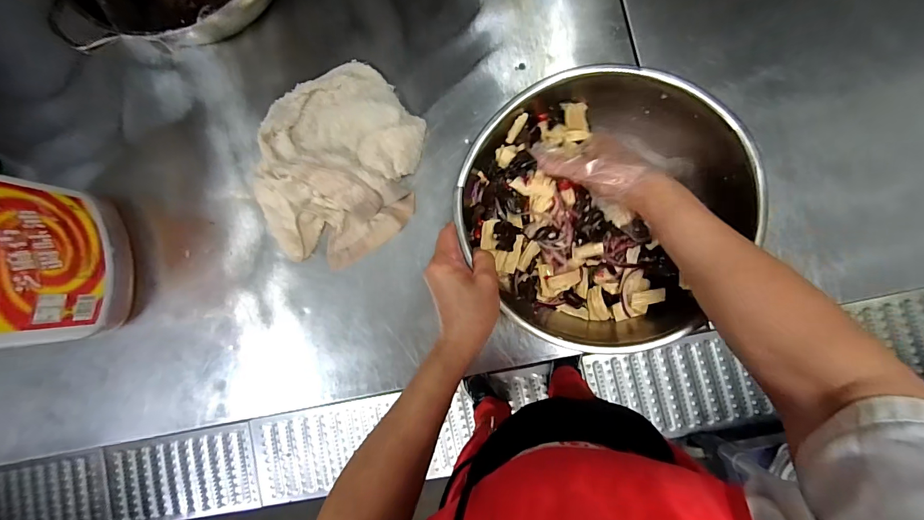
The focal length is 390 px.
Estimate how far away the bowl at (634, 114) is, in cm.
41.8
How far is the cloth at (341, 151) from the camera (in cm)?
48.6
